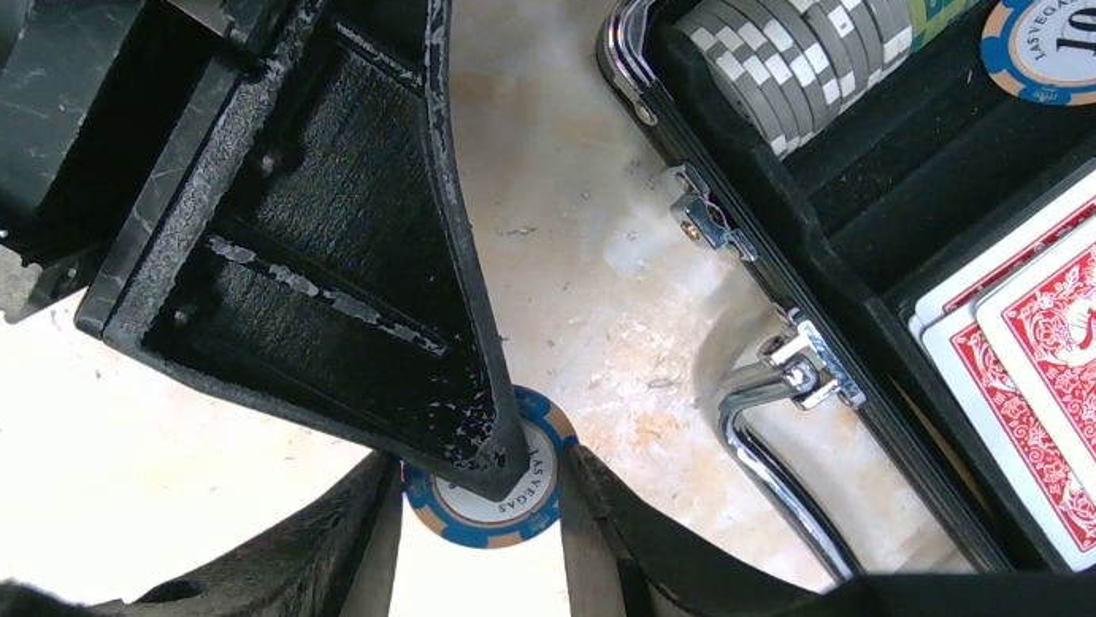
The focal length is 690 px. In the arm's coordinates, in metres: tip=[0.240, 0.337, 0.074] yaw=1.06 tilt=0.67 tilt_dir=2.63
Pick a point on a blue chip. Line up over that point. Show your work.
Blue chip: at (1077, 38)
Going straight down, the gripper lands at: (483, 455)
Error right in the image ≈ 0.135 m
Error up in the image ≈ 0.092 m
Image right, in the arm's axes = (cos(yaw), sin(yaw)) = (cos(1.06), sin(1.06)) = (0.489, 0.872)
Image up, in the arm's axes = (-sin(yaw), cos(yaw)) = (-0.872, 0.489)
Move = error right × image right + error up × image up = 0.135 × (0.489, 0.872) + 0.092 × (-0.872, 0.489) = (-0.014, 0.163) m
Goal = tip + move = (0.240, 0.337) + (-0.014, 0.163) = (0.226, 0.500) m
Distance to move = √((-0.014)² + 0.163²) = 0.164 m
Already lined up (within 0.02 m)? 0.164 ≥ 0.02, so no
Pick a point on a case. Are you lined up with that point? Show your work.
Case: at (854, 221)
Going straight down, the gripper lands at: (483, 455)
Error right in the image ≈ 0.099 m
Error up in the image ≈ 0.051 m
Image right, in the arm's axes = (cos(yaw), sin(yaw)) = (cos(1.06), sin(1.06)) = (0.489, 0.872)
Image up, in the arm's axes = (-sin(yaw), cos(yaw)) = (-0.872, 0.489)
Move = error right × image right + error up × image up = 0.099 × (0.489, 0.872) + 0.051 × (-0.872, 0.489) = (0.004, 0.111) m
Goal = tip + move = (0.240, 0.337) + (0.004, 0.111) = (0.244, 0.448) m
Distance to move = √(0.004² + 0.111²) = 0.111 m
Lined up (within 0.02 m)? 0.111 ≥ 0.02, so no
